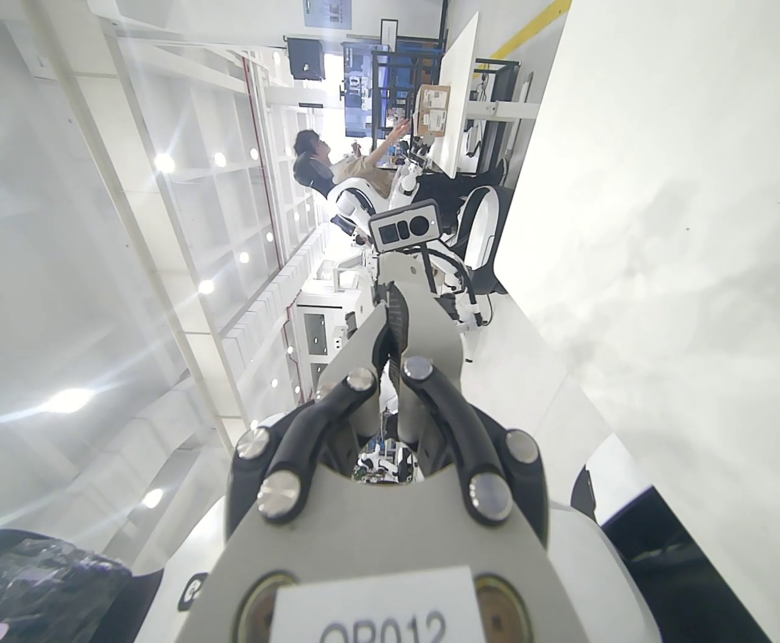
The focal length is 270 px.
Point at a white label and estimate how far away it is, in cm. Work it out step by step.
Position in the image: (431, 606)
Edges: (275, 604), (477, 604)
Size in pixels = 477 - 275 = 202 px
Physical size ≈ 3.2 cm
Depth = focal length · physical size / size in pixels = 270 · 3.2 / 202 = 4.3 cm
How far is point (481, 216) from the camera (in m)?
1.57
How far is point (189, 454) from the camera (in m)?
3.95
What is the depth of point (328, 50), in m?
3.64
